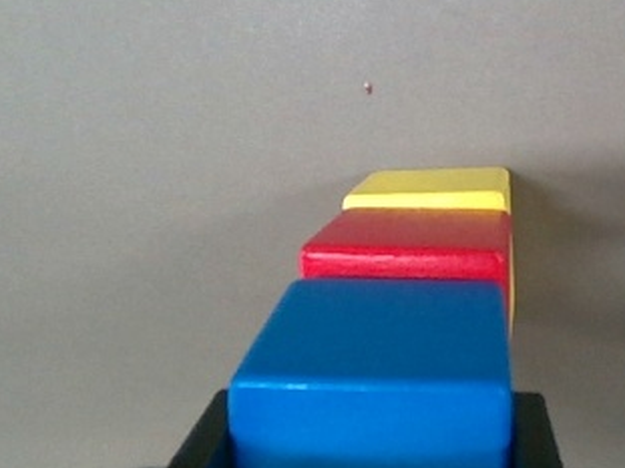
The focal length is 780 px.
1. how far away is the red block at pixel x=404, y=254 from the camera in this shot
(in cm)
17.4 cm
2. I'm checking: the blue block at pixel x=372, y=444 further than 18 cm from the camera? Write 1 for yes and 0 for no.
0
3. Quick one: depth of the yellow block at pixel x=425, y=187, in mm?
238 mm
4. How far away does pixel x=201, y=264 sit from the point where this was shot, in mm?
305 mm
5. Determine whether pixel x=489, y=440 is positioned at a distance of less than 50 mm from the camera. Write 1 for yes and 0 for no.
0
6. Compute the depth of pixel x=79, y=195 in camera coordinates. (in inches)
12.3 in
